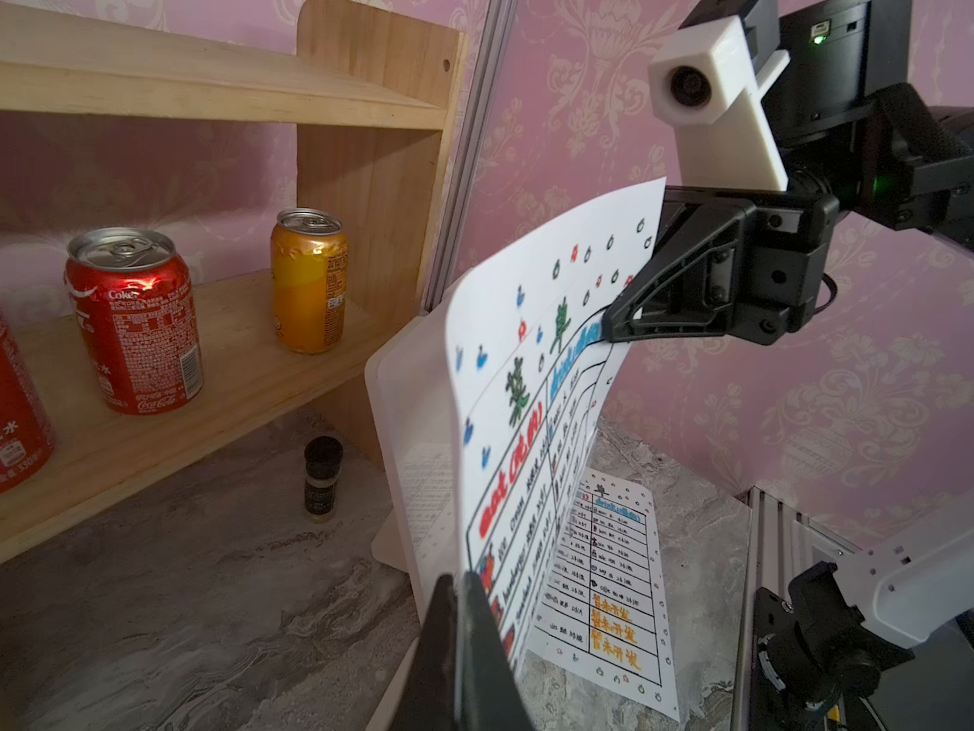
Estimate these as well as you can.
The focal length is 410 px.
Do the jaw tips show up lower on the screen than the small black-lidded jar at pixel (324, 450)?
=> yes
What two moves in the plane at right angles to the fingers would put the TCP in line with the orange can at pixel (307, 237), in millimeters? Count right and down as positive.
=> (-124, -20)
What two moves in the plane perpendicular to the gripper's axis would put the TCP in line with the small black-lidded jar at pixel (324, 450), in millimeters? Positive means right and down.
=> (-151, +203)
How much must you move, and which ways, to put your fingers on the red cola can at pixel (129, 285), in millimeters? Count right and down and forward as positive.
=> (-198, -14, +175)
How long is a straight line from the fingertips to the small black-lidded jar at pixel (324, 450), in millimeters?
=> 395
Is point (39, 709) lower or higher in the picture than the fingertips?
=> lower
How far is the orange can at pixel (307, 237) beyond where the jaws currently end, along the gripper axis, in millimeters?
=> 279
